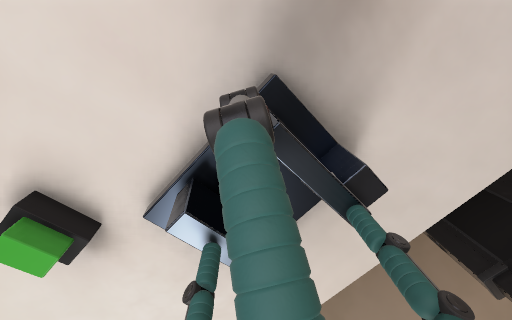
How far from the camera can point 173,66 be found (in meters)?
0.198

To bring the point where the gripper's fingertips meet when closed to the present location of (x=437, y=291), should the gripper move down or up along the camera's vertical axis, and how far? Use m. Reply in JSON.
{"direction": "down", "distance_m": 0.039}

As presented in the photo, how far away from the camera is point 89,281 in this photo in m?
0.290

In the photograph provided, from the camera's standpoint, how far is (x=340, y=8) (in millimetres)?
196

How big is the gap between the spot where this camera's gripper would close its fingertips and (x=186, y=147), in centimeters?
11.0

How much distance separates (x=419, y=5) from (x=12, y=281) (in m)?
0.541

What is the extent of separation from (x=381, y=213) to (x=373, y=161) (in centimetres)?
8.7

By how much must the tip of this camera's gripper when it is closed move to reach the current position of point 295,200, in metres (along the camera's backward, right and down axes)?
(-0.079, 0.033, 0.018)

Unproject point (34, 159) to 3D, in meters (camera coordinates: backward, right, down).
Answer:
(-0.216, -0.216, 0.000)

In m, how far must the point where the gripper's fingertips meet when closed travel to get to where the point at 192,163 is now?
0.091

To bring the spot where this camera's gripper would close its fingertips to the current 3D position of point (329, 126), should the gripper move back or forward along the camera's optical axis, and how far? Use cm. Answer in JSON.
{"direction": "forward", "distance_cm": 6.8}

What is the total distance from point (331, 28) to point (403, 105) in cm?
11.8

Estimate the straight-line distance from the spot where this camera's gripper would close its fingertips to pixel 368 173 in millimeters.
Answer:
84

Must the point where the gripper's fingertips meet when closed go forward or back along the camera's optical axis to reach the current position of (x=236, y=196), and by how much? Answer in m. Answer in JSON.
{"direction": "back", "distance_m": 0.127}

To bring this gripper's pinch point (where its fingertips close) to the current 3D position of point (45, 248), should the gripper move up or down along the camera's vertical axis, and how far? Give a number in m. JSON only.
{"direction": "down", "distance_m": 0.054}

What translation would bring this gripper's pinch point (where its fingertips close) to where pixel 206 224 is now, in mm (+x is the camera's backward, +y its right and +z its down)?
(-10, -53, 26)

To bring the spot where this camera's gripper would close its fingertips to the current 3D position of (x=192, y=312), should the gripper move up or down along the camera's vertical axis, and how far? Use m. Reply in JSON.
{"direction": "down", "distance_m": 0.066}

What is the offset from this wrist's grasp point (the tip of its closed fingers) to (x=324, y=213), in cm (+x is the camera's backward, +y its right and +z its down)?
(-11.9, 7.8, 4.3)

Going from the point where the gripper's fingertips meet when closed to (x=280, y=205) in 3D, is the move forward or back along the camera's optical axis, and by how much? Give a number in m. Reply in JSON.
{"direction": "back", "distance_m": 0.128}

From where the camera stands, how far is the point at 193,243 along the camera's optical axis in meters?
0.189
